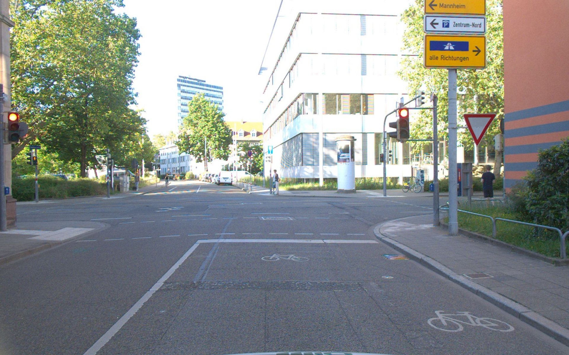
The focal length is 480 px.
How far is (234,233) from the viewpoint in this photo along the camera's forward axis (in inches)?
494

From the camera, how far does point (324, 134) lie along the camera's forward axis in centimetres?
4737

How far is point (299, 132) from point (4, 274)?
1591 inches

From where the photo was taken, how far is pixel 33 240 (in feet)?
39.5

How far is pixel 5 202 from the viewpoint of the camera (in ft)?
44.5

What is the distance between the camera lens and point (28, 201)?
106 feet

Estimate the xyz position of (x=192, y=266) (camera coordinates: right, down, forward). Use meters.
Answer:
(-1.64, 1.49, 8.14)

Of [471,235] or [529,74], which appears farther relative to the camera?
[529,74]

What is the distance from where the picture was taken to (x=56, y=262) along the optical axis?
30.3 ft

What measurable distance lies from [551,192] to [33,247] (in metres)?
11.1

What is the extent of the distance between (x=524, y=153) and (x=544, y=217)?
310 inches

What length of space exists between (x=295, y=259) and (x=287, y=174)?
49.2 m

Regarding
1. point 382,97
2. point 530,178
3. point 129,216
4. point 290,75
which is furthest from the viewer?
point 290,75

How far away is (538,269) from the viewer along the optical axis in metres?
7.47

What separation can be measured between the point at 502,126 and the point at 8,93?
17394 mm

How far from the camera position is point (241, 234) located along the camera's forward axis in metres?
12.3

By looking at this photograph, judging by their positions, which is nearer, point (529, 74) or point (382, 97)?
point (529, 74)

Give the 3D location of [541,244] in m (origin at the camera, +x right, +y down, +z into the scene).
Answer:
(4.55, 1.20, 8.64)

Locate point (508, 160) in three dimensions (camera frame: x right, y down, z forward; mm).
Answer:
(7870, -477, 17173)

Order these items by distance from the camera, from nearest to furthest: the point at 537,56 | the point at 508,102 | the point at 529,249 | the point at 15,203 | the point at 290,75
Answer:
the point at 529,249 < the point at 15,203 < the point at 537,56 < the point at 508,102 < the point at 290,75

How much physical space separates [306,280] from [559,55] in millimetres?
11898

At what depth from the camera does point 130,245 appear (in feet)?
36.5

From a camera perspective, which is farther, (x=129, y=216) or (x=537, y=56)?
(x=129, y=216)
